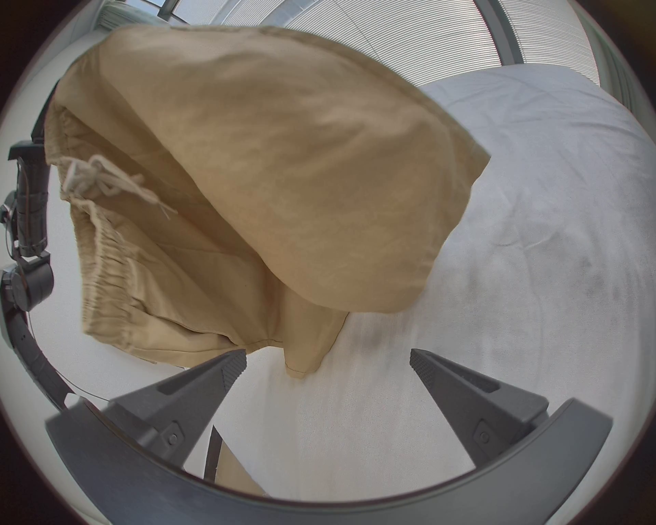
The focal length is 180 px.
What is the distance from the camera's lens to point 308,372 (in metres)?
0.234

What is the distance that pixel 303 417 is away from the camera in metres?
0.206

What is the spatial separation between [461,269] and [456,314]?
5.5cm

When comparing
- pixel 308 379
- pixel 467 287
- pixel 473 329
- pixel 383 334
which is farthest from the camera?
pixel 308 379

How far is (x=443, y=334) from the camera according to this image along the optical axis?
0.539 ft

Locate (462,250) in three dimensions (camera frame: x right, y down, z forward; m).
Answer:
(0.171, -0.016, 0.190)

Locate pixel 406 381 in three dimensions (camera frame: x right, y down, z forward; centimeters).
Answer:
(8.7, 13.1, 16.3)

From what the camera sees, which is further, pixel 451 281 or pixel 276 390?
pixel 276 390

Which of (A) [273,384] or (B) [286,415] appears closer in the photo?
(B) [286,415]

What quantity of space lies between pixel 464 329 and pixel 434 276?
0.244 ft

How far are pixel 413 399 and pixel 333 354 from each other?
121mm

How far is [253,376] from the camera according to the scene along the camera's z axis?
0.995 ft

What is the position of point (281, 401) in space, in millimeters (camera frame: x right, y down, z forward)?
(-77, 228, 241)

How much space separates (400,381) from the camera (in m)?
0.167

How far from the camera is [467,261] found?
18.1cm

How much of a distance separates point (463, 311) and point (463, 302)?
11mm

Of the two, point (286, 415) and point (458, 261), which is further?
point (286, 415)

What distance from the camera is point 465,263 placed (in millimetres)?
182

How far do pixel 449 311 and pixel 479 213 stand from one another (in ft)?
0.470

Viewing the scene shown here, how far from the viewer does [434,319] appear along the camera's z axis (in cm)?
17.8

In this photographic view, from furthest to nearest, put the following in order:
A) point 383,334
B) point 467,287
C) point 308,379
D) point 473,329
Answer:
point 308,379
point 383,334
point 467,287
point 473,329

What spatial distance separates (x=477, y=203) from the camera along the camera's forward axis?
20.0 centimetres
